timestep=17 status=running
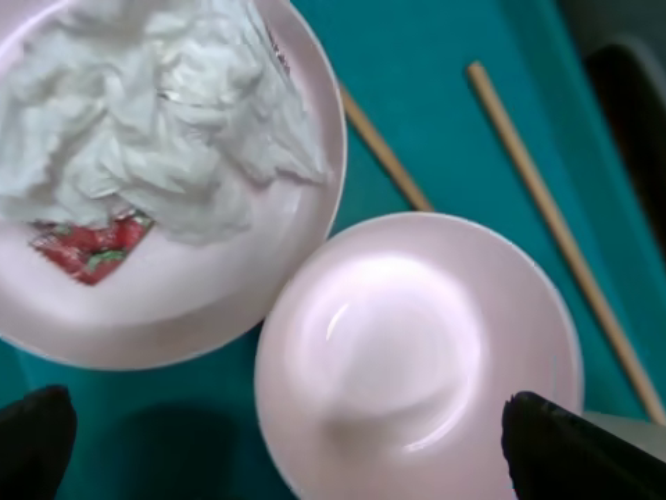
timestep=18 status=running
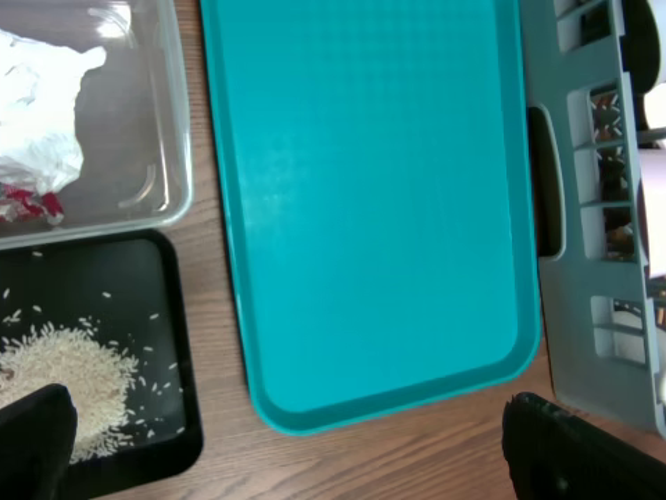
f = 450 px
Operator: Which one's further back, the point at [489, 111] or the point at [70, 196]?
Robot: the point at [489, 111]
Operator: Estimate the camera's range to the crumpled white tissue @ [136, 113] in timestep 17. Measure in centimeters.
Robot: Close to 15.0 cm.
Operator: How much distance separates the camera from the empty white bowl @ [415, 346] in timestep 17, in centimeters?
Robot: Approximately 20.3 cm.
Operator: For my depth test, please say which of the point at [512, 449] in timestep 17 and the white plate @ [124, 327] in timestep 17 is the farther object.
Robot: That's the white plate @ [124, 327] in timestep 17.
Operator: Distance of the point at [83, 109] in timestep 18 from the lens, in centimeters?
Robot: I'd say 31.9 cm.
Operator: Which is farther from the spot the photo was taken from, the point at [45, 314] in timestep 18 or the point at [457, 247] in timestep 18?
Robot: The point at [457, 247] in timestep 18 is deeper.
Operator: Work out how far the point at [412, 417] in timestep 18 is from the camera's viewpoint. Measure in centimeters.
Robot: 44.5 cm or so.
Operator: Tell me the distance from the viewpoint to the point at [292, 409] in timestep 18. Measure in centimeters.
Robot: 39.4 cm from the camera.
